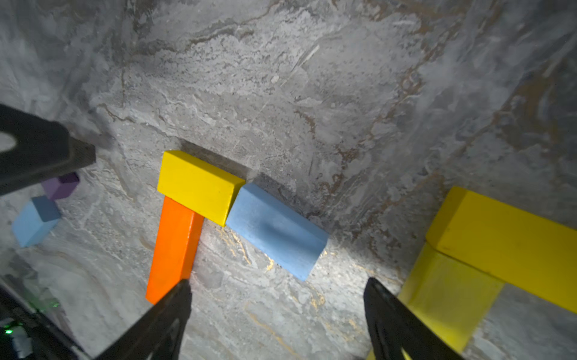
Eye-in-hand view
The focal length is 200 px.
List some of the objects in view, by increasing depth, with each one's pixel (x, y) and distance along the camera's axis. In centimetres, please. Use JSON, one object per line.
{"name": "yellow block", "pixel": [450, 296], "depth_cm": 9.7}
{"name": "blue block", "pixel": [296, 244], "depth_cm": 11.8}
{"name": "yellow block", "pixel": [210, 191], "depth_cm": 13.3}
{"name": "orange block", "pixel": [180, 229], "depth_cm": 14.7}
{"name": "purple block", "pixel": [61, 187], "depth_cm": 18.9}

